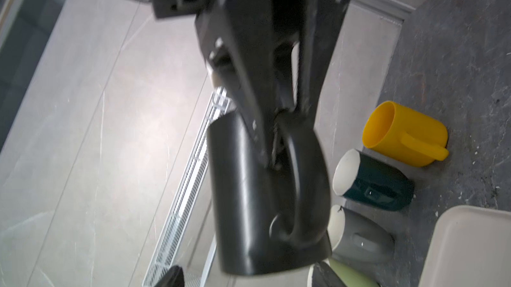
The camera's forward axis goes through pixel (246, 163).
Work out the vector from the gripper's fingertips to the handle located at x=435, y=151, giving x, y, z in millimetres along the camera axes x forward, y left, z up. (207, -262, 56)
